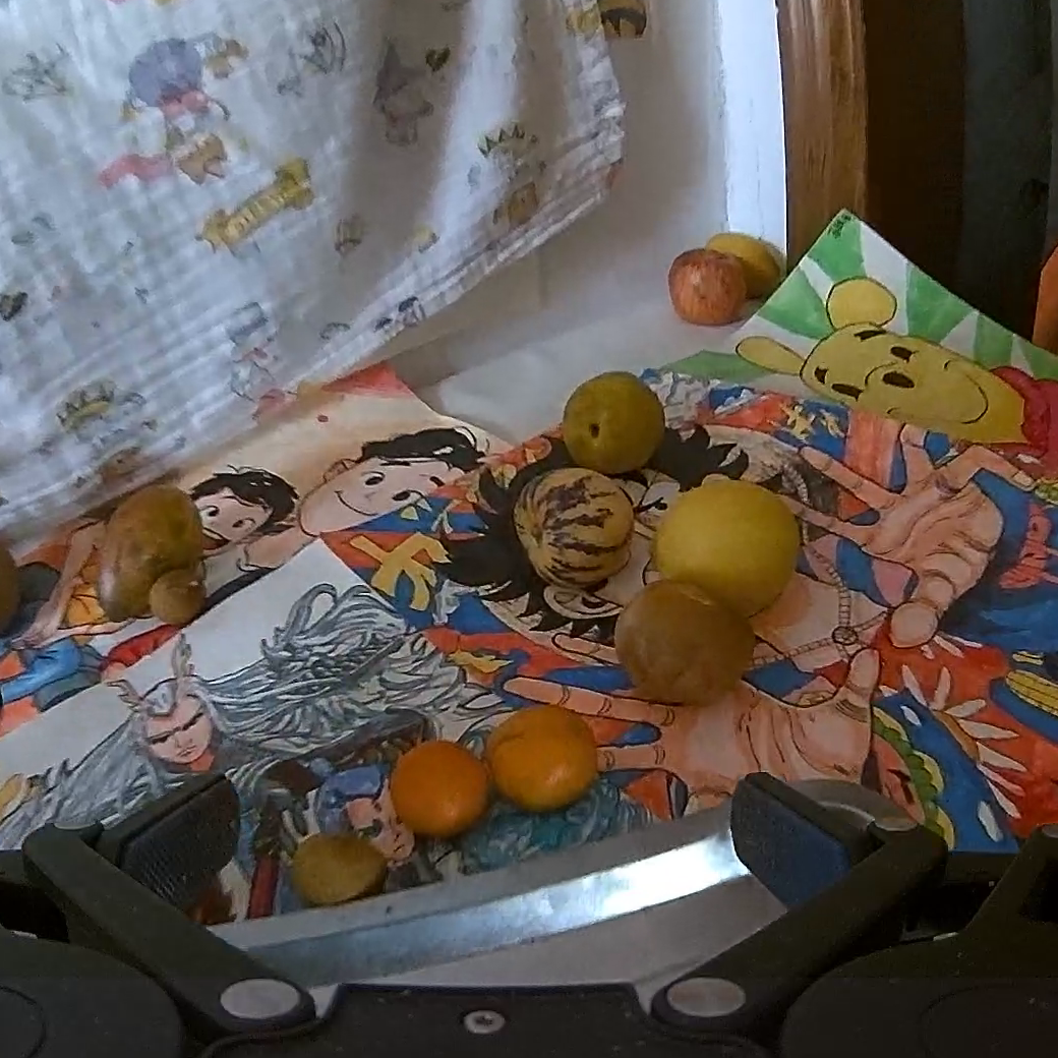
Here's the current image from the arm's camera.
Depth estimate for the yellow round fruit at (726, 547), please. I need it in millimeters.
291 millimeters.

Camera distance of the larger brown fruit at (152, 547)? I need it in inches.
13.9 inches.

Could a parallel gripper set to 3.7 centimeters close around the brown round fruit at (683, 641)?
No.

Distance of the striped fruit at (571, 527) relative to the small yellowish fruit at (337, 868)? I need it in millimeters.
166 millimeters.

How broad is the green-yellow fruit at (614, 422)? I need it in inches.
2.2 inches.

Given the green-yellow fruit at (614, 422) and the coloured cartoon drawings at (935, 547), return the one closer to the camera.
The coloured cartoon drawings.

